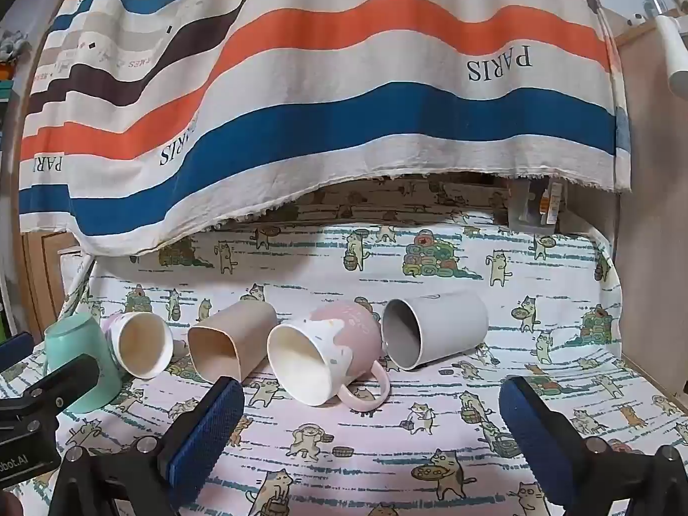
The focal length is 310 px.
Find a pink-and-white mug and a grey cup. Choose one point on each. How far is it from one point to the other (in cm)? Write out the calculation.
Pink-and-white mug: pixel (323, 351), depth ≈ 24.3 cm
Grey cup: pixel (435, 326), depth ≈ 31.3 cm
Difference in the image plane ≈ 10.5 cm
Depth difference = 31.3 - 24.3 = 7.0 cm
Total distance = √(difference in the image plane² + depth difference²) = √(10.5² + 7.0²) = 12.6 cm
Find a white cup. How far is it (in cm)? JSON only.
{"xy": [140, 345], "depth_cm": 28.2}
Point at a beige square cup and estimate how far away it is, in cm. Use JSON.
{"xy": [231, 339], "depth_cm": 27.2}
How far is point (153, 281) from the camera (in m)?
0.420
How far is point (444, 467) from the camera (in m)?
0.196
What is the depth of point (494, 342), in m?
0.400
